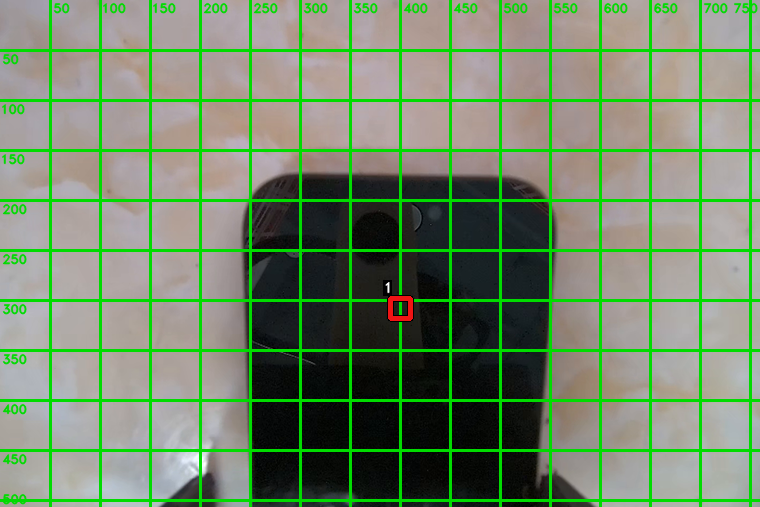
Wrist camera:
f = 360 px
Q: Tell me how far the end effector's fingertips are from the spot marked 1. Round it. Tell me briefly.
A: Looks like 0.05 meters.
